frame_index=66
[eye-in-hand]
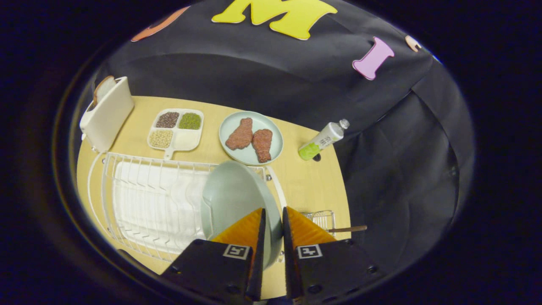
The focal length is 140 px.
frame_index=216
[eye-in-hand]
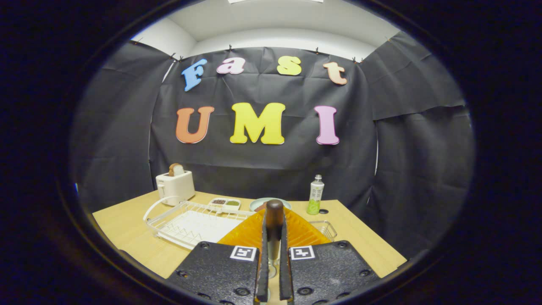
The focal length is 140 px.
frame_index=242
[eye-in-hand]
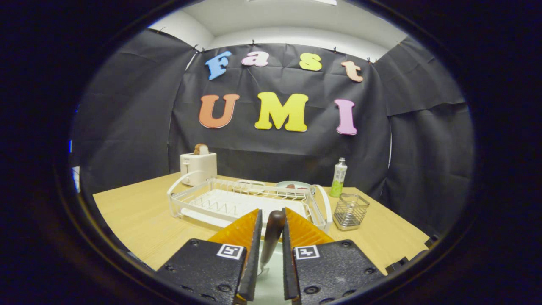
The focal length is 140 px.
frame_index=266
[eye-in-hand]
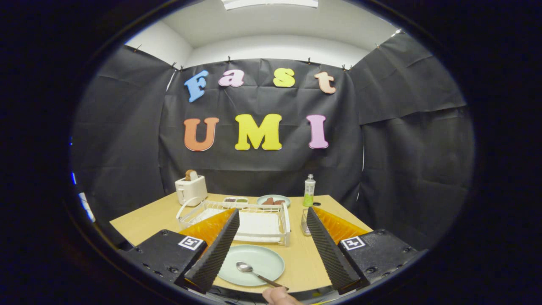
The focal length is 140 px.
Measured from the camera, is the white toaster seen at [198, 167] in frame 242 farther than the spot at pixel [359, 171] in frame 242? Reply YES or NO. NO
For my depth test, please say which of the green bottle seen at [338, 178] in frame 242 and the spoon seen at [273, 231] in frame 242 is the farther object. Depth comparison of the green bottle seen at [338, 178] in frame 242 and the spoon seen at [273, 231] in frame 242: the farther is the green bottle.
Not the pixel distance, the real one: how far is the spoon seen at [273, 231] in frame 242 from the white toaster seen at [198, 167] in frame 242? Measured in 3D, the distance from the spoon seen at [273, 231] in frame 242 to the white toaster seen at [198, 167] in frame 242 is 54.0cm.
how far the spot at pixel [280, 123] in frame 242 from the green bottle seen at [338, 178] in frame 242 Between the spot at pixel [280, 123] in frame 242 and the green bottle seen at [338, 178] in frame 242, the distance is 54.0cm.
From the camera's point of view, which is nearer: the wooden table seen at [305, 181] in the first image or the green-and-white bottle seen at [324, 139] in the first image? Out of the wooden table seen at [305, 181] in the first image and the green-and-white bottle seen at [324, 139] in the first image, closest to the camera is the green-and-white bottle.
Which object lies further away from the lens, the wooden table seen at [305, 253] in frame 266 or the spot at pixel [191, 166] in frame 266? Out of the wooden table seen at [305, 253] in frame 266 and the spot at pixel [191, 166] in frame 266, the one further from the camera is the spot at pixel [191, 166] in frame 266.
